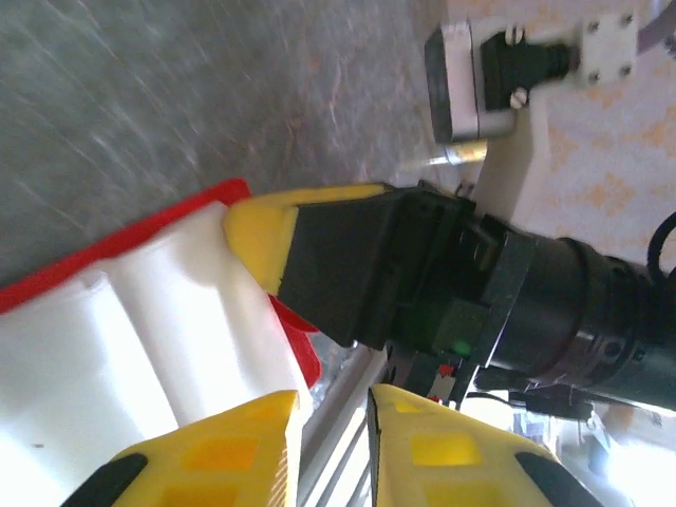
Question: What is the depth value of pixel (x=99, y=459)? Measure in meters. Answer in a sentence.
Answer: Along the camera's viewing axis, pixel (x=99, y=459) is 0.12 meters out.

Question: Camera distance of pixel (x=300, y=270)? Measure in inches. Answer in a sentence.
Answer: Measured from the camera, pixel (x=300, y=270) is 6 inches away.

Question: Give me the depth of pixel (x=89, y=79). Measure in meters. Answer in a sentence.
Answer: In camera coordinates, pixel (x=89, y=79) has a depth of 0.13 meters.

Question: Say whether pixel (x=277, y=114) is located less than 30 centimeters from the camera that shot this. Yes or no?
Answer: Yes.

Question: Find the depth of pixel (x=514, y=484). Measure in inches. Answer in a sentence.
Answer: The estimated depth of pixel (x=514, y=484) from the camera is 2 inches.

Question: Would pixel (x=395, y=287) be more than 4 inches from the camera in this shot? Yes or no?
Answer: Yes.

